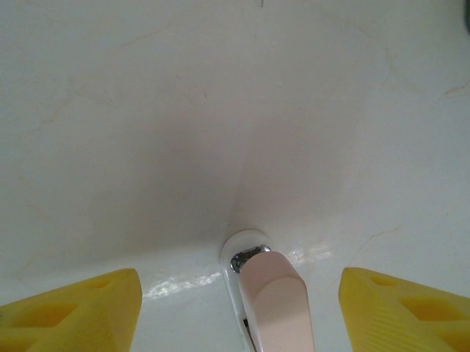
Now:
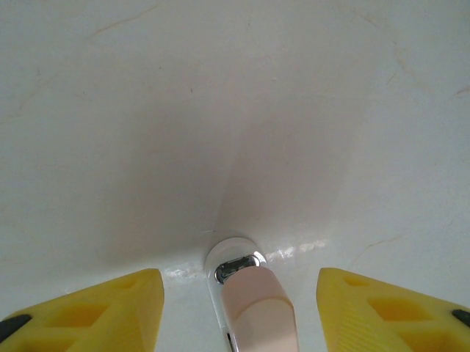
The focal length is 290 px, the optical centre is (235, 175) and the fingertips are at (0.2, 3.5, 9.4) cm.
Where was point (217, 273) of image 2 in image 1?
[232, 263]
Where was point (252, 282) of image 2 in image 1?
[266, 264]
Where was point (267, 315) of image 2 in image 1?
[284, 291]
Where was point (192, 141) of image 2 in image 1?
[206, 142]
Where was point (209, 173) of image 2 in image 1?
[222, 171]
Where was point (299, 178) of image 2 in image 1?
[304, 174]
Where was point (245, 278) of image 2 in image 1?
[260, 261]
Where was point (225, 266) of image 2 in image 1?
[239, 256]
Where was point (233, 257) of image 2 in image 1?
[247, 248]
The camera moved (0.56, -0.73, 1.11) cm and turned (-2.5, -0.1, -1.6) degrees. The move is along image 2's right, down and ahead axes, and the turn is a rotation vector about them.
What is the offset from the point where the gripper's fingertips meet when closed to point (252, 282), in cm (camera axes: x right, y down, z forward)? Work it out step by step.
Match in image 1: (266, 264)
Lens distortion: small
With the camera's turn undone = (266, 264) rotated by (2.5, 0.1, 1.6) degrees = (264, 251)
Disparity in y = 251 - 282 = -31 px
Pixels from centre = 251 - 175 = 76 px
Depth = (focal length * move down - pixels from centre * move ahead) / disparity = (290 * (-0.73) - 76 * 1.11) / (-31) = (-211.7 - 84.36) / (-31) = -296.06 / (-31) = 9.6 cm
Right of the camera = (x - centre x) * depth / focal length = (252 - 235) * 9.6 / 290 = 0.6 cm
Down from the camera = (y - centre y) * depth / focal length = (282 - 175) * 9.6 / 290 = 3.5 cm
Offset = (right, down, depth) - fingertips = (0.6, 3.5, 9.6) - (0.2, 3.5, 9.4) = (0.4, 0.0, 0.2) cm
If I closed now, would that point be between the fingertips? yes
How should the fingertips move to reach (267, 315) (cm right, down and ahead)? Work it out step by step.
Match in image 1: (284, 291)
Lens distortion: small
With the camera's turn undone = (284, 291) rotated by (2.5, 0.1, 1.6) degrees = (281, 278)
Disparity in y = 278 - 315 = -37 px
Pixels from centre = 278 - 175 = 103 px
Depth = (focal length * move down - pixels from centre * move ahead) / disparity = (290 * (-0.73) - 103 * 1.11) / (-37) = (-211.7 - 114.33) / (-37) = -326.03 / (-37) = 8.8 cm
Right of the camera = (x - centre x) * depth / focal length = (267 - 235) * 8.8 / 290 = 1.0 cm
Down from the camera = (y - centre y) * depth / focal length = (315 - 175) * 8.8 / 290 = 4.2 cm
Offset = (right, down, depth) - fingertips = (1.0, 4.2, 8.8) - (0.2, 3.5, 9.4) = (0.8, 0.7, -0.6) cm
If I closed now, would that point be between the fingertips? yes
